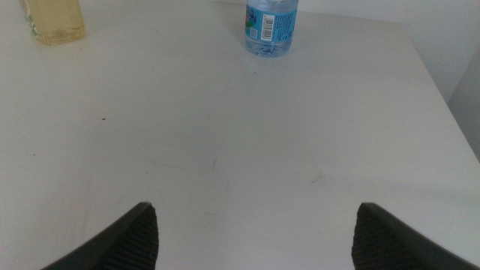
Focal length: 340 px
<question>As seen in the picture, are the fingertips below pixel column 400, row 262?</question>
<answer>no</answer>
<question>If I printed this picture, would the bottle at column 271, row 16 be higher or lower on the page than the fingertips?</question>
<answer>higher</answer>
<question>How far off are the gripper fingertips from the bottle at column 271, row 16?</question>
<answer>364 mm</answer>
